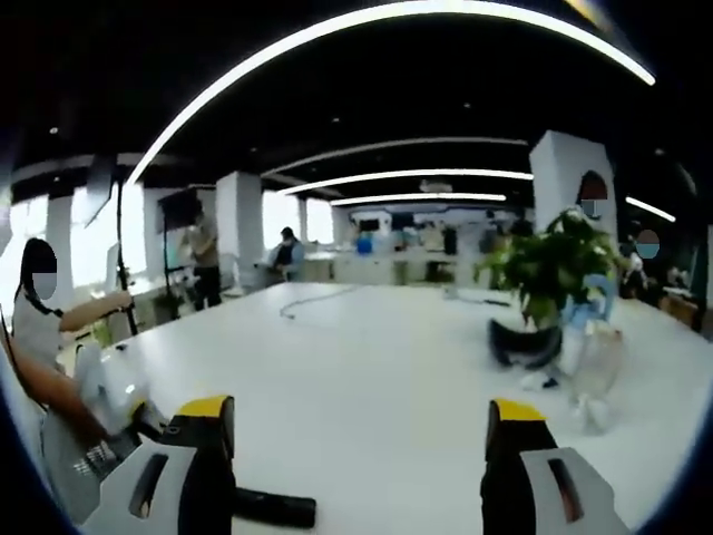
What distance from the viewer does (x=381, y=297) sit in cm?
101.0

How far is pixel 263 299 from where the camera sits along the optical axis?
3.466 feet

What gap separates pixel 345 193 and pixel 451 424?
504.5cm

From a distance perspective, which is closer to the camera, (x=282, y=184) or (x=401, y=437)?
(x=401, y=437)

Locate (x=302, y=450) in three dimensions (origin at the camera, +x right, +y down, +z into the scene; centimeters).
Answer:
(-7.4, 21.3, 25.0)

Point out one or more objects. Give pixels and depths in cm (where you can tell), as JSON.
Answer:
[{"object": "potted plant", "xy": [552, 268], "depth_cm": 35.7}, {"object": "cable", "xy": [306, 300]}]

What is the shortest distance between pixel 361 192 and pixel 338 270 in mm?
2478

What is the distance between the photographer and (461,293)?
98.9 cm

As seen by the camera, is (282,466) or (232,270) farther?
(232,270)

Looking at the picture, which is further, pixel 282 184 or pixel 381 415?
pixel 282 184

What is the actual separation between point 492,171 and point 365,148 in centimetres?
243.3

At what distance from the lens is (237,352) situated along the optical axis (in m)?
0.53

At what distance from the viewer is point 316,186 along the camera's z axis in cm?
467.8

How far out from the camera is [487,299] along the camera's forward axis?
87.0 centimetres

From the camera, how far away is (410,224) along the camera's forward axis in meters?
4.52

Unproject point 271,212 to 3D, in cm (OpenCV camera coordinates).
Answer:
(-181.2, -157.4, 447.2)

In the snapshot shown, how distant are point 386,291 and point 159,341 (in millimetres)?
958

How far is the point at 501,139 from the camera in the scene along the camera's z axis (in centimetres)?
248.8
